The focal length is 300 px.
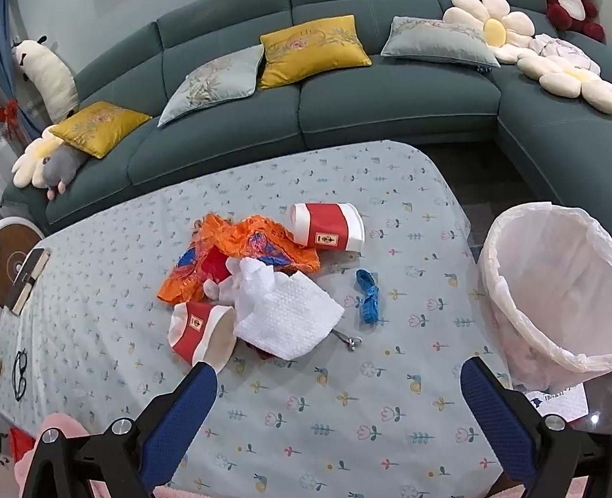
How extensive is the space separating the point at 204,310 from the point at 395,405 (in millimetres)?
234

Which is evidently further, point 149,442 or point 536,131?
point 536,131

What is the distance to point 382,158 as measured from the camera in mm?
517

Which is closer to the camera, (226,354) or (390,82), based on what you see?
(226,354)

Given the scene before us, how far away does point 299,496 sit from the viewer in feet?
0.71

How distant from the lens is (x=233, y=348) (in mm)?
337

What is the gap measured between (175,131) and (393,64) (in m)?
0.84

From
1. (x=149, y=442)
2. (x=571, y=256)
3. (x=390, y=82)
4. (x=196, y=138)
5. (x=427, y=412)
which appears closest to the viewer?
(x=149, y=442)

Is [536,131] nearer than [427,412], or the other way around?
[427,412]

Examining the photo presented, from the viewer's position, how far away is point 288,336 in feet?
0.90

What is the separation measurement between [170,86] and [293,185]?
4.193 feet

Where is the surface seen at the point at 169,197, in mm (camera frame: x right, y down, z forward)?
(-303, -118, 613)

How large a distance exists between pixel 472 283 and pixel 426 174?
219mm

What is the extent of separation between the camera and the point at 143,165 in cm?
101.2

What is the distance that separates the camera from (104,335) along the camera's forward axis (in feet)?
1.33

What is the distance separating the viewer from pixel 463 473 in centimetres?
19.2

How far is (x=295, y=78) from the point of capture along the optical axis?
1005 mm

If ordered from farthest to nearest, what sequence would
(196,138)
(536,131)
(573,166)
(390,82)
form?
1. (196,138)
2. (390,82)
3. (536,131)
4. (573,166)

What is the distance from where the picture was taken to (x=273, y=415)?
279 millimetres

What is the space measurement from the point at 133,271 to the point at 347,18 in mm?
1293

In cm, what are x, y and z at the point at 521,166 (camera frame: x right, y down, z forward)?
(67.6, -28.4, 75.7)

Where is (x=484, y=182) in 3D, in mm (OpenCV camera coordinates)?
(701, -283, 1030)

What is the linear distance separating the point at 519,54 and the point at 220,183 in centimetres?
128.3
